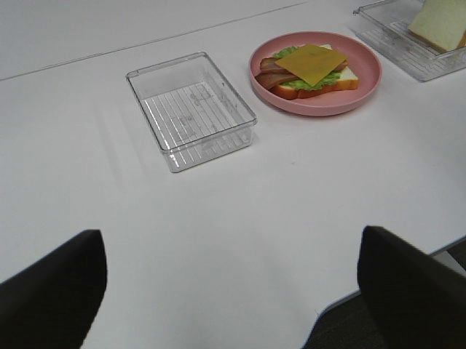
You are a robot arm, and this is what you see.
The span of the sandwich at (x=308, y=70) along its longest direction is 147 millimetres.
